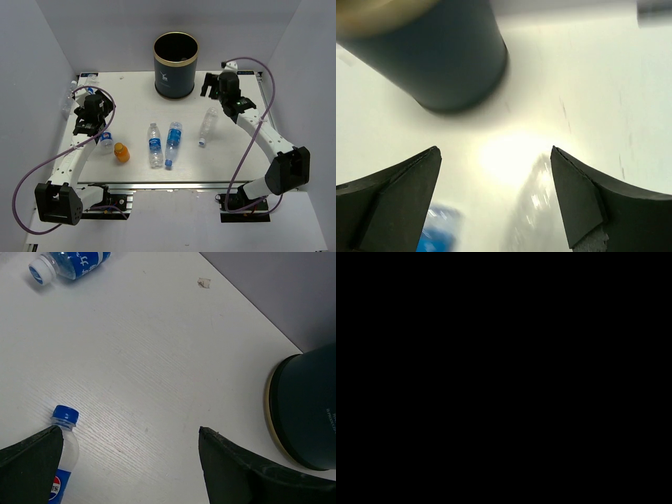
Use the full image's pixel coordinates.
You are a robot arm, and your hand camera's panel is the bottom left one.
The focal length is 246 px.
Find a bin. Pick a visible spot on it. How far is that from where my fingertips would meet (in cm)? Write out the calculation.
Where the fingertips would meet: pixel (129, 432), depth ≈ 14.9 cm
Bin: pixel (312, 415), depth ≈ 38.4 cm
Forward = object depth - fingertip depth = 38.4 - 14.9 = 23.5 cm
Right of the fingertips ≈ 28.1 cm
Down from the fingertips ≈ 0.0 cm
Distance = √(forward² + right² + down²) = √(23.5² + 28.1² + 0.0²) = 36.6 cm
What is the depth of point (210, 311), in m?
0.453
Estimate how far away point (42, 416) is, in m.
0.317
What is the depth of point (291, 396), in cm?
41.7
